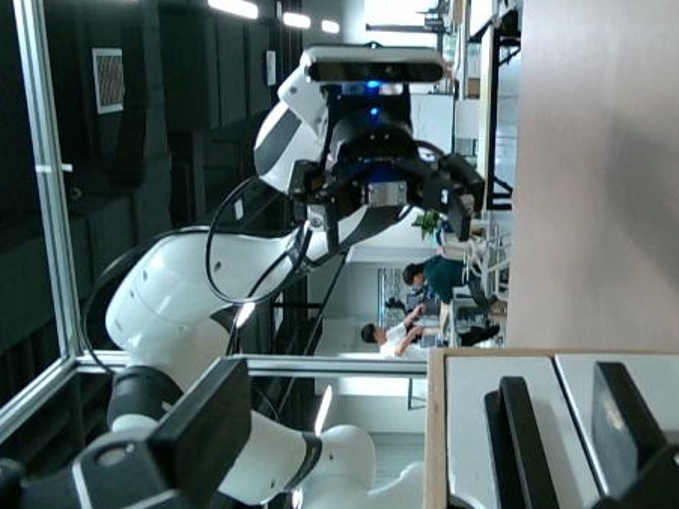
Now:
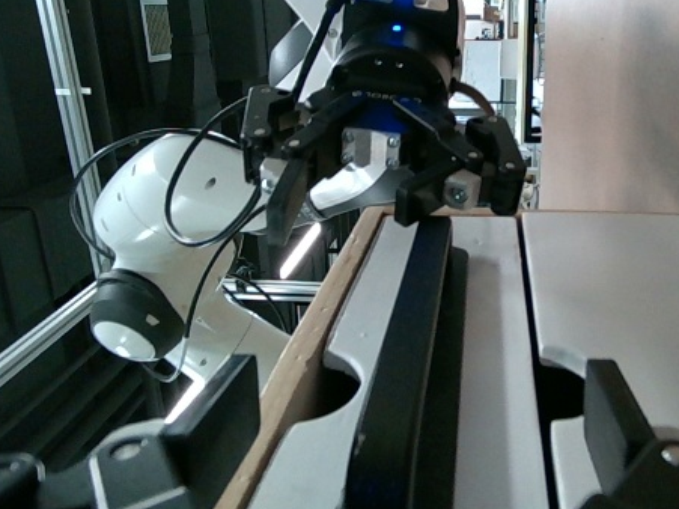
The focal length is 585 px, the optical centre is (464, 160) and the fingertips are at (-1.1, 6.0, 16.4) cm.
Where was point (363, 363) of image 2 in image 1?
[484, 504]
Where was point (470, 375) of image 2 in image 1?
out of view
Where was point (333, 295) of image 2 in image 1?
[439, 446]
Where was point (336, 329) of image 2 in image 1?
[451, 473]
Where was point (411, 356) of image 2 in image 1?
[519, 496]
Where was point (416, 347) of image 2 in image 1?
[519, 488]
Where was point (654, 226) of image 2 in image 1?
[658, 366]
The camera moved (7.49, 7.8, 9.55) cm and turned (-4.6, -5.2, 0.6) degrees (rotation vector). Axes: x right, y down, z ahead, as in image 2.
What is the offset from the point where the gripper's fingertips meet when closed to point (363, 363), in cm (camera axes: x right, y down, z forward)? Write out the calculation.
Same point in image 1: (484, 504)
Lens distortion: small
Without the rotation = (484, 504) rotated by (4.6, 5.2, -0.6) degrees = (539, 445)
Shift in x = 539 - 363 = 176 px
Pixels from centre = 539 - 464 = 75 px
Depth = (focal length × move right - pixels from centre × move ahead) / shift = (585 × 7.49 - 75 × 9.55) / 176 = (4381.65 - 716.25) / 176 = 3665.4 / 176 = 20.8 cm
Right of the camera = (x - centre x) × depth / focal length = (363 - 464) × 20.8 / 585 = -3.6 cm
Down from the camera = (y - centre y) × depth / focal length = (363 - 160) × 20.8 / 585 = 7.2 cm
Offset = (right, down, depth) - fingertips = (-3.6, 7.2, 20.8) - (-1.1, 6.0, 16.4) = (-2.5, 1.2, 4.4) cm
Between the fingers? no
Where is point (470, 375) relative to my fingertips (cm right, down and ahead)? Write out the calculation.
Same point in image 1: out of view, so can't triangulate
Depth ≈ 20.1 cm
Right of the camera = (x - centre x) × depth / focal length = (470 - 464) × 20.1 / 585 = 0.2 cm
Down from the camera = (y - centre y) × depth / focal length = (375 - 160) × 20.1 / 585 = 7.4 cm
Offset = (right, down, depth) - fingertips = (0.2, 7.4, 20.1) - (-1.1, 6.0, 16.4) = (1.3, 1.4, 3.7) cm
Between the fingers? no
